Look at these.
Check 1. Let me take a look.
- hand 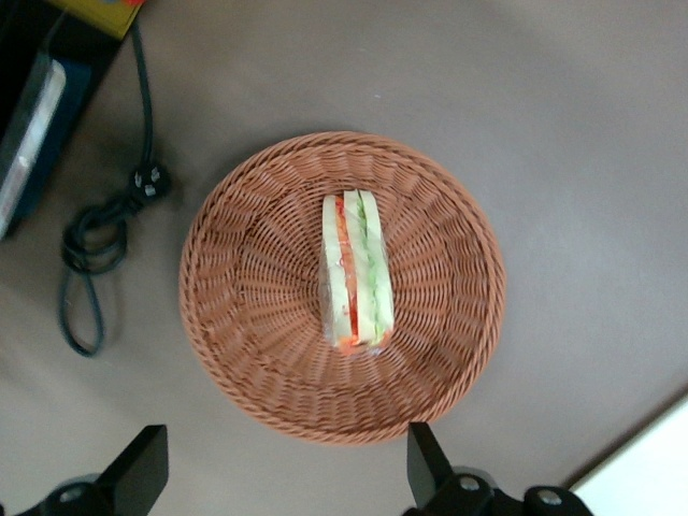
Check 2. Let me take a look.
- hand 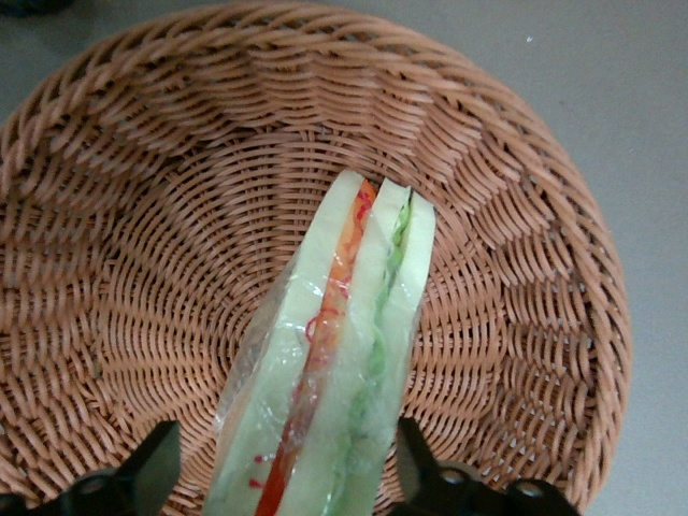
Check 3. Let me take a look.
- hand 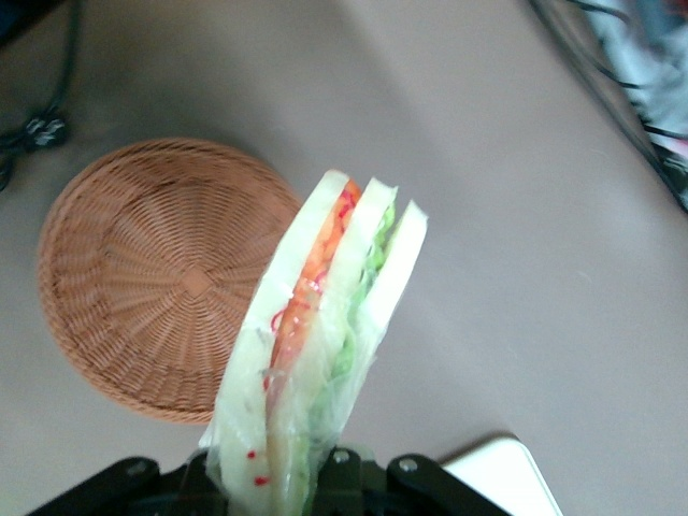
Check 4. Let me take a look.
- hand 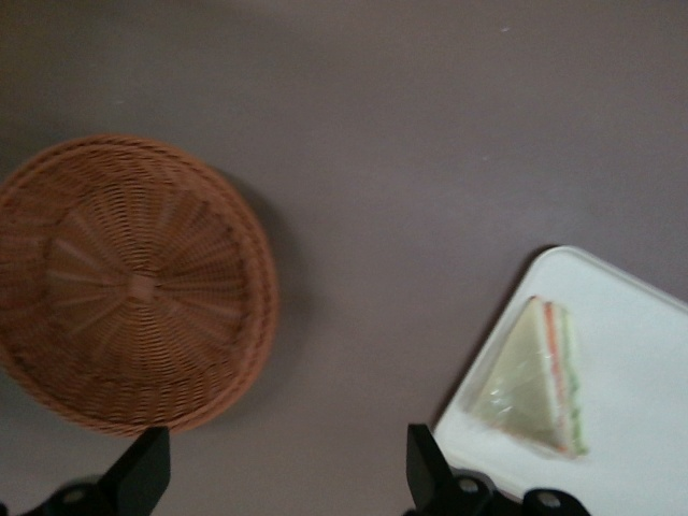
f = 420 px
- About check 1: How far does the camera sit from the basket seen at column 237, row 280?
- Approx. 42 centimeters.
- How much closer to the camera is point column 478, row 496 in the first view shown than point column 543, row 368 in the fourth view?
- 34 centimeters.
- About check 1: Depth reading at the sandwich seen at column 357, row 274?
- Approx. 33 centimeters.
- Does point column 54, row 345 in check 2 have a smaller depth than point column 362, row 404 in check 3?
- Yes.
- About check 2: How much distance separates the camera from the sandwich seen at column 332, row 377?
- Approx. 13 centimeters.
